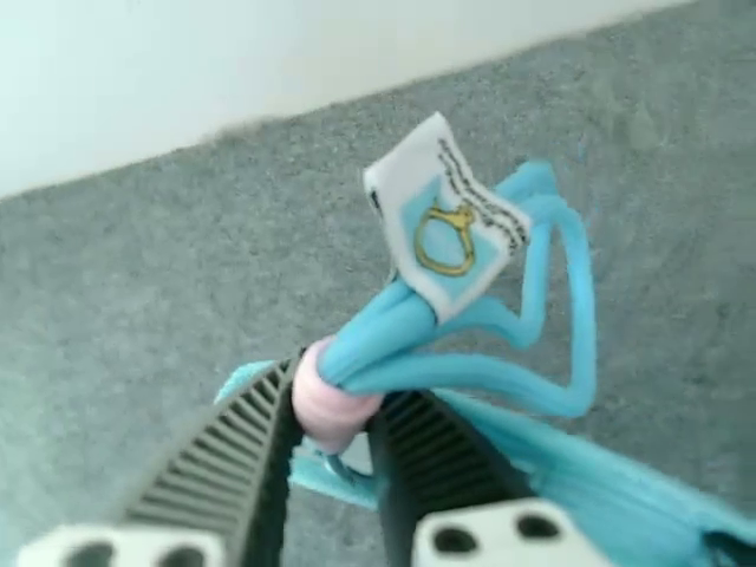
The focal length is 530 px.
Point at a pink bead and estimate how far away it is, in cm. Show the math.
Position in the image: (332, 416)
Edge pixels: (300, 363), (358, 432)
Size in the image = sqrt((358 - 300)^2 + (432 - 363)^2) = 90 px
Real size ≈ 1.8 cm
Distance = focal length * real size / size in the image = 530 * 1.8 / 90 = 10.6 cm
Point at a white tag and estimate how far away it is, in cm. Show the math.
Position in the image: (453, 233)
Edge pixels: (387, 154), (492, 280)
Size in the image = sqrt((492 - 387)^2 + (280 - 154)^2) = 164 px
Real size ≈ 3.0 cm
Distance = focal length * real size / size in the image = 530 * 3.0 / 164 = 9.7 cm
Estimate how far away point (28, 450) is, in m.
0.32
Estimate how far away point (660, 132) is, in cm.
35.2
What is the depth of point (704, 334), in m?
0.30
